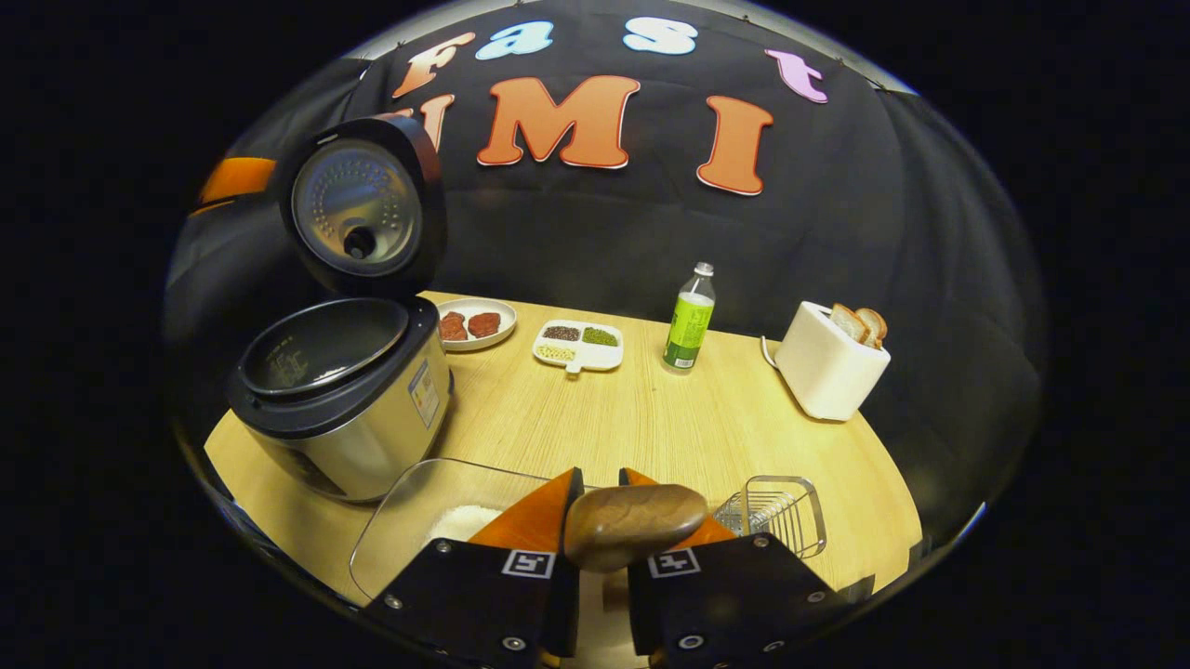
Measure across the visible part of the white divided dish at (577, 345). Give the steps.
True size ≈ 16.6 cm
Edge pixels: (533, 342), (622, 353)
Size in the image = √((622 - 533)² + (353 - 342)²) = 90 px
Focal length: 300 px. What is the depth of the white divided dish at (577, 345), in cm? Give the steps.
Distance = focal length · true size / size in the image = 300 · 16.6 / 90 = 55.3 cm
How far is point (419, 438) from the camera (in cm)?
22.0
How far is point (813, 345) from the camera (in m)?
0.420
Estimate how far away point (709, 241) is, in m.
0.618
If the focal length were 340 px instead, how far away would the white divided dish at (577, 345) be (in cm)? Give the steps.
Distance = focal length · true size / size in the image = 340 · 16.6 / 90 = 62.7 cm
